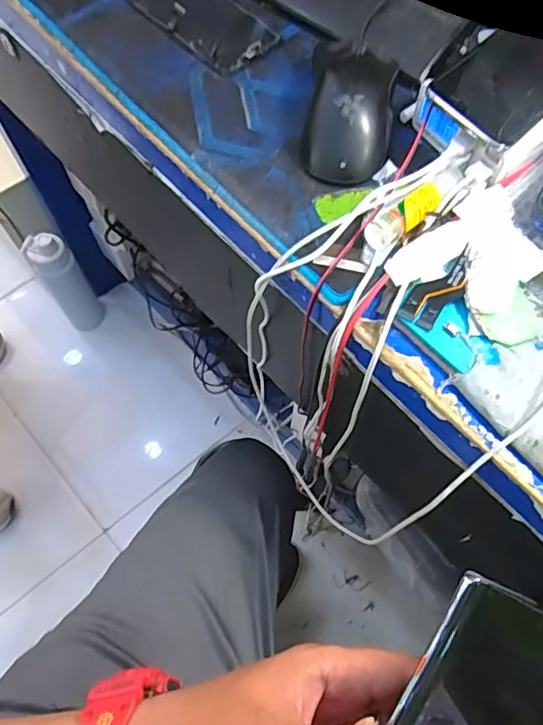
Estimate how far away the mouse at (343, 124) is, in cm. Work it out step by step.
Endpoints: (364, 51), (337, 186)
Physical size ≈ 10.3 cm
Size in pixels = sqrt((364 - 337)^2 + (186 - 51)^2) = 138 px
Focal length ≈ 530 px
Depth = focal length * physical size / size in pixels = 530 * 10.3 / 138 = 39.6 cm
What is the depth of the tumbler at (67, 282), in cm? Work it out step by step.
Endpoints: (31, 235), (97, 327)
Physical size ≈ 23.6 cm
Size in pixels = sqrt((97 - 31)^2 + (327 - 235)^2) = 113 px
Depth = focal length * physical size / size in pixels = 530 * 23.6 / 113 = 110.7 cm
